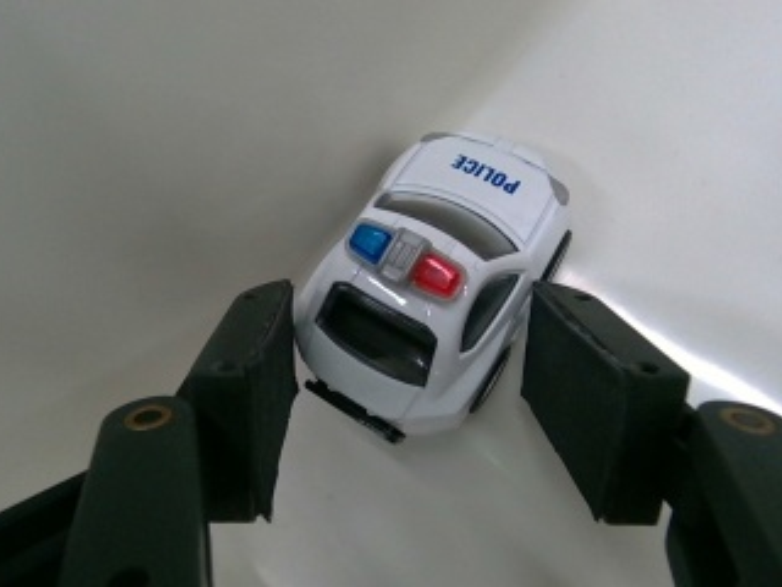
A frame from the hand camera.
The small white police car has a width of 3.5 cm.
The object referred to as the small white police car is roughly 6.4 cm long.
